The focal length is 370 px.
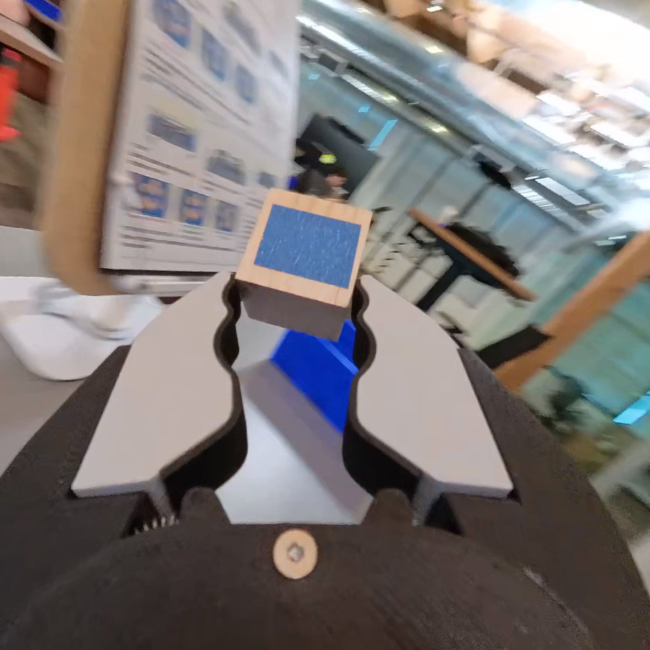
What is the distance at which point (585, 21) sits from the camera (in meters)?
2.191

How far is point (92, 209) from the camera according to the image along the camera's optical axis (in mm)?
265

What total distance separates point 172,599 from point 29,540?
26 millimetres

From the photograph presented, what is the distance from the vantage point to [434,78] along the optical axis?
15.388 ft

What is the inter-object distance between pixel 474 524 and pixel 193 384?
0.058m

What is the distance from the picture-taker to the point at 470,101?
183.68 inches

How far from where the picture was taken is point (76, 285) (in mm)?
275

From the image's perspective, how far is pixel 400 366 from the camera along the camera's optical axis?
0.088 metres

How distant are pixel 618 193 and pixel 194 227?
5.395m

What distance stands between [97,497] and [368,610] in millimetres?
45

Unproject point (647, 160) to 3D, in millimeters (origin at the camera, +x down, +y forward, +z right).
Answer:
(-1507, 3468, 2893)

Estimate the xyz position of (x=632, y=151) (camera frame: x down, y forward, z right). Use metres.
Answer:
(-1.665, 3.618, 2.892)

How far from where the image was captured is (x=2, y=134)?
214.9 centimetres

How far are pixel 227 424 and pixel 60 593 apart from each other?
3.3 centimetres

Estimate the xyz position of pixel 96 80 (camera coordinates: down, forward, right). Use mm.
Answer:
(-174, 240, -163)

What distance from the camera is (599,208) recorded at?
487.7 cm

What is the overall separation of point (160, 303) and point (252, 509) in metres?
0.354

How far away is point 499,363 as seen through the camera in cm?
199.9
